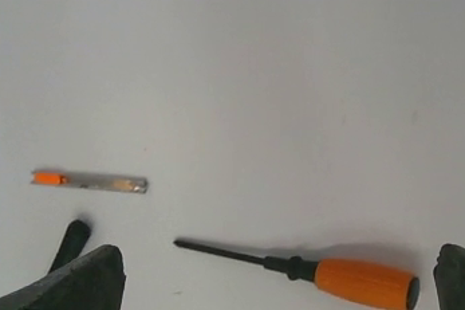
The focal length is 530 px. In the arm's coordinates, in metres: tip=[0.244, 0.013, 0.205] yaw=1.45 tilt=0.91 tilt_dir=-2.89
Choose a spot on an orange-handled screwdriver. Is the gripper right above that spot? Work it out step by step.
Orange-handled screwdriver: at (365, 282)
Where the gripper would land: (411, 200)
Offset right in the picture ≈ -0.023 m
Offset up in the picture ≈ -0.050 m
Picture right, in the arm's axes = (cos(yaw), sin(yaw)) = (cos(1.45), sin(1.45)) = (0.121, 0.993)
Picture up, in the arm's axes = (-sin(yaw), cos(yaw)) = (-0.993, 0.121)
Move = offset right · picture right + offset up · picture up = -0.023 · (0.121, 0.993) + (-0.050) · (-0.993, 0.121) = (0.047, -0.029) m
Target = tip + move = (0.244, 0.013) + (0.047, -0.029) = (0.291, -0.016) m
Length of the move = √(0.047² + (-0.029)²) = 0.055 m
Lined up (within 0.02 m)? 0.055 ≥ 0.02, so no
